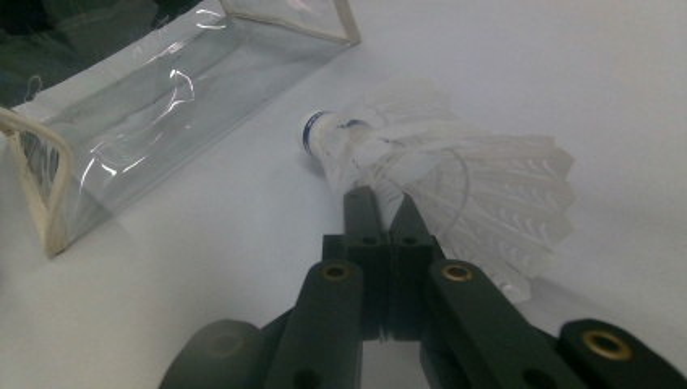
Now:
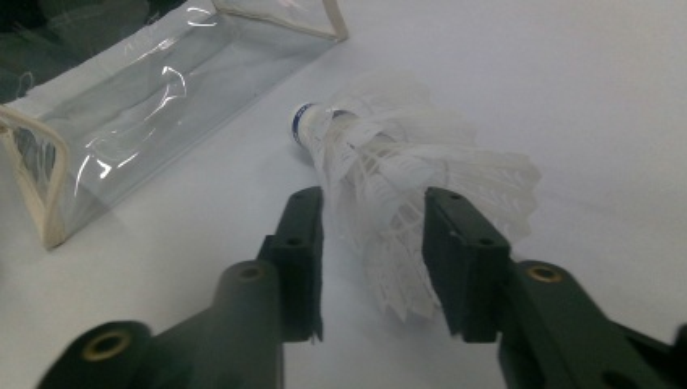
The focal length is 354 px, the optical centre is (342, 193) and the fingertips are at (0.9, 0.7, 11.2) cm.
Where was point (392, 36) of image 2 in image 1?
[407, 40]
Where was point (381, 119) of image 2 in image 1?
[396, 128]
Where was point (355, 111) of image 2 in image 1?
[369, 120]
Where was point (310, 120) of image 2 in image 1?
[321, 130]
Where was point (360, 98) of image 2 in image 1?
[374, 106]
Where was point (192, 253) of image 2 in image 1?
[198, 263]
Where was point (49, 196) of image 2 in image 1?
[52, 202]
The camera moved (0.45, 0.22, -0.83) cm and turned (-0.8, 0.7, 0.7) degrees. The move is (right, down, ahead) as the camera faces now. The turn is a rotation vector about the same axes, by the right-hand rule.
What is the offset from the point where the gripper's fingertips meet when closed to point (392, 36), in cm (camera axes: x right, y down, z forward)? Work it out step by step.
Match in image 1: (407, 40)
Lens distortion: small
Without the rotation = (407, 40) rotated by (0.8, -0.7, -0.7) degrees = (401, 34)
Shift in x = 401 - 392 = 9 px, too small to triangulate
Depth: about 26.3 cm
Right of the camera = (x - centre x) * depth / focal length = (392 - 342) * 26.3 / 354 = 3.7 cm
Down from the camera = (y - centre y) * depth / focal length = (36 - 193) * 26.3 / 354 = -11.7 cm
From the fingertips = (right, down, depth) - fingertips = (3.7, -11.7, 26.3) - (0.9, 0.7, 11.2) = (2.8, -12.4, 15.1) cm
Is that point where the fingertips would close? no
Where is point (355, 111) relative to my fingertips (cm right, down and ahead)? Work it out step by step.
Match in image 1: (369, 120)
Lens distortion: small
Without the rotation = (369, 120) rotated by (0.8, -0.7, -0.7) degrees = (364, 115)
Shift in x = 364 - 355 = 9 px, too small to triangulate
Depth: about 15.3 cm
Right of the camera = (x - centre x) * depth / focal length = (355 - 342) * 15.3 / 354 = 0.6 cm
Down from the camera = (y - centre y) * depth / focal length = (111 - 193) * 15.3 / 354 = -3.5 cm
From the fingertips = (right, down, depth) - fingertips = (0.6, -3.5, 15.3) - (0.9, 0.7, 11.2) = (-0.3, -4.2, 4.1) cm
Is that point where the fingertips would close? no
